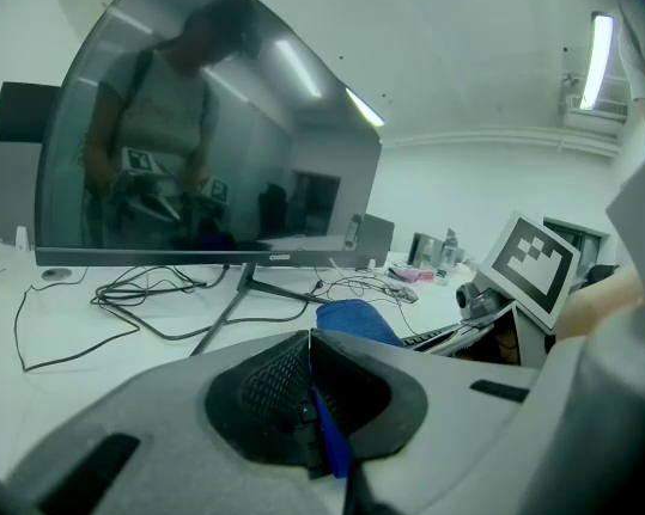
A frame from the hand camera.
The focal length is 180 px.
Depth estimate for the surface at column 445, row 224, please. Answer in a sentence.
The photo places the surface at column 445, row 224 at a depth of 2.662 m.

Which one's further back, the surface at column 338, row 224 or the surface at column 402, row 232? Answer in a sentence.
Comparing the surface at column 402, row 232 and the surface at column 338, row 224, the more distant object is the surface at column 402, row 232.

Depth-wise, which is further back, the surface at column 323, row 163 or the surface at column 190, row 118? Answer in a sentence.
Given the surface at column 323, row 163 and the surface at column 190, row 118, the farther one from the lens is the surface at column 323, row 163.

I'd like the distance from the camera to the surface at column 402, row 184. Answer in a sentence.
The surface at column 402, row 184 is at a depth of 3.144 m.

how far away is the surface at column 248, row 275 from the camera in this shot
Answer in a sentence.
From where the picture was taken, the surface at column 248, row 275 is about 0.340 m away.

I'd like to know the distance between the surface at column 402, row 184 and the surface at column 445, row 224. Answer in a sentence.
From the surface at column 402, row 184 to the surface at column 445, row 224 it is 1.083 m.

